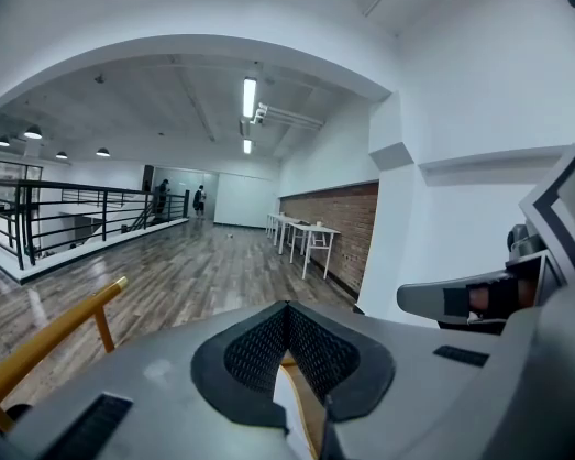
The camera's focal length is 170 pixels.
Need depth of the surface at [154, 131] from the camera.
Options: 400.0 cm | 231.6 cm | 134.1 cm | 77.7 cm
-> 400.0 cm
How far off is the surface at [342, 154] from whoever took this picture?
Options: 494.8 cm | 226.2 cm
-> 226.2 cm
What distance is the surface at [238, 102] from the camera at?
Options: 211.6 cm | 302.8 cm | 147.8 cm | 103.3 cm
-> 302.8 cm
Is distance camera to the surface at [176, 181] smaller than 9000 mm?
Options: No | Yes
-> Yes
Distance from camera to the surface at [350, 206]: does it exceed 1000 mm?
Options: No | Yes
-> Yes
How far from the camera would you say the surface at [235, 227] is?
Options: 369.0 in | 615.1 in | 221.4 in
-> 221.4 in
